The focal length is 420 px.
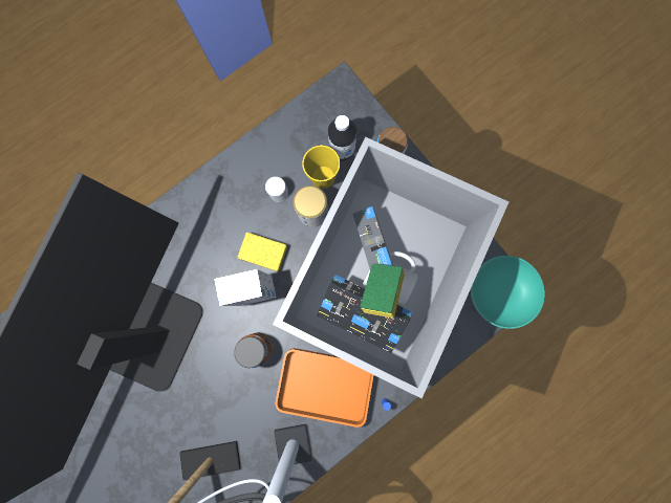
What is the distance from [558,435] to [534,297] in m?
1.240

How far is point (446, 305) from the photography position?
833mm

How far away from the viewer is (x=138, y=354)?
86.8 cm

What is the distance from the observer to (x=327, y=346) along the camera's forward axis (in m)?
0.761

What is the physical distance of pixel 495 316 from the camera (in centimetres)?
96.4

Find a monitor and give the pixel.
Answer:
[85,327]

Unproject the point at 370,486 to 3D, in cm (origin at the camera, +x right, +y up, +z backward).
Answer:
(15.3, -102.7, -182.0)

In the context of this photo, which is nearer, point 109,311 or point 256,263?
point 109,311

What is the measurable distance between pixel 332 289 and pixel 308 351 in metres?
0.179

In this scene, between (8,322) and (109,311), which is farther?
(109,311)

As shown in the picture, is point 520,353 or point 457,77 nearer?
point 520,353

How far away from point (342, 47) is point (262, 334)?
167.5cm

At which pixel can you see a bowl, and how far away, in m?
(507,291), 0.982 m

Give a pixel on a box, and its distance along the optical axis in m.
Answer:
[355,321], 0.892 m

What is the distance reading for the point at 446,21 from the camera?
2.096 metres

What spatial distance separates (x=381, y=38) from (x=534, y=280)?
1620 millimetres

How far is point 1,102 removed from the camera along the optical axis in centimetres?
208.2

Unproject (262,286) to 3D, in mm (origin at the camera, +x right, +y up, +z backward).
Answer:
(-148, -71, -848)

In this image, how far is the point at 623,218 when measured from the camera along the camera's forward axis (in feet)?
6.406

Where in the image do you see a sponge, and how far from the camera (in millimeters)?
(262, 252), 975 millimeters

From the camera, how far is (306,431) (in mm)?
941
